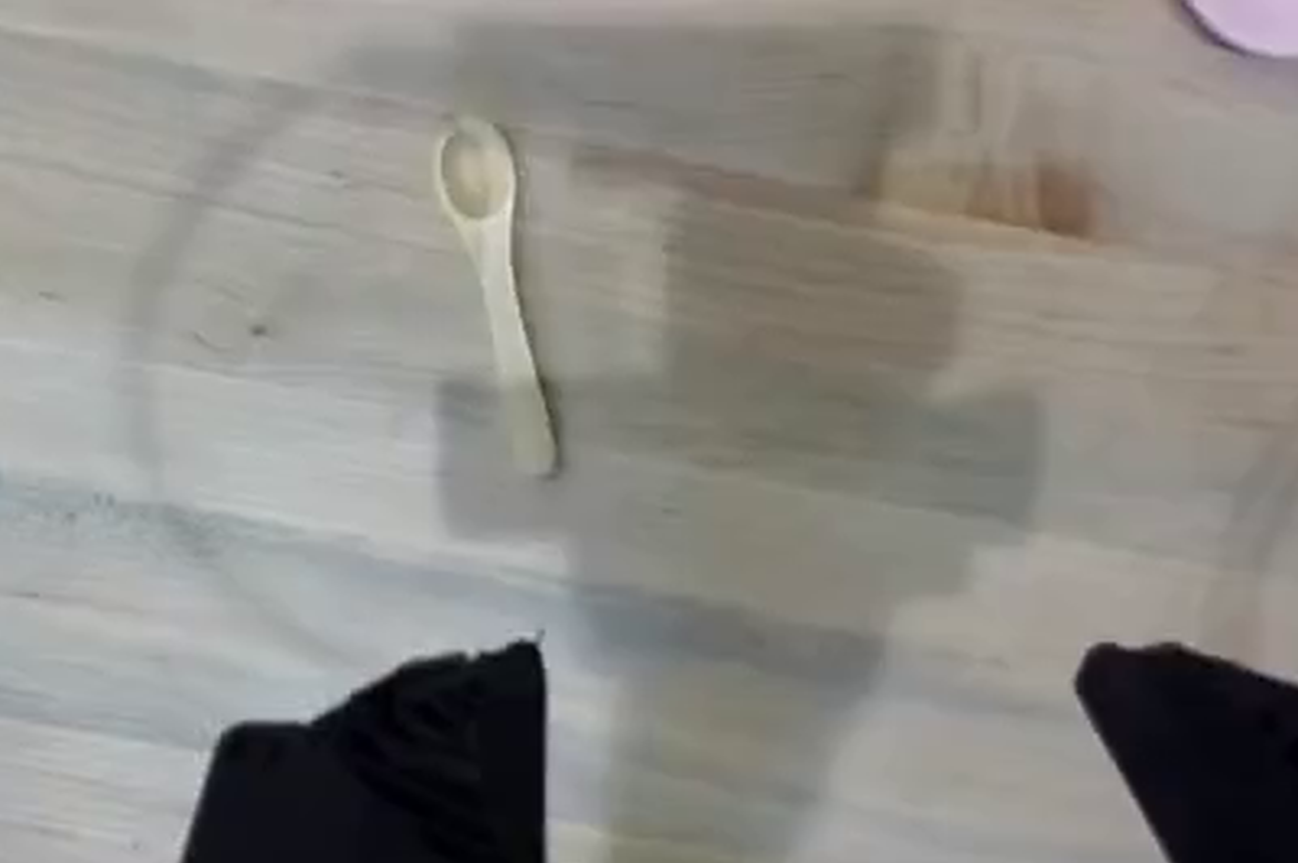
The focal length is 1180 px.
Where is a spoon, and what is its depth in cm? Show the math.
Pixel: (475, 157)
Opposite edges: (466, 117), (518, 467)
Span in pixels = √((518 − 466)² + (467 − 117)²) = 354 px
Actual span ≈ 10.8 cm
Distance from the camera = focal length × actual span ÷ span in pixels = 1180 × 10.8 ÷ 354 = 36.0 cm
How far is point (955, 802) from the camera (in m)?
0.421
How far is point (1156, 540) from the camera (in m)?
0.390
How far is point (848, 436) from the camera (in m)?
0.383
